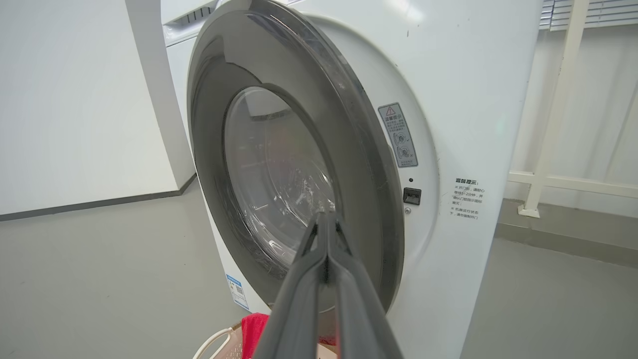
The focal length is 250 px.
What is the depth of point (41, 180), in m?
1.613
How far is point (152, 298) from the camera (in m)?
0.825
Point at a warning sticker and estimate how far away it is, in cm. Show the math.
Position in the image: (398, 135)
Edges: (388, 105), (410, 166)
Span in the image = √((410 - 388)² + (166 - 105)²) = 65 px
Real span ≈ 8.0 cm
Depth = focal length × real span / span in the image = 250 × 8.0 / 65 = 30.8 cm
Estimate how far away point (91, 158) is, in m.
1.627
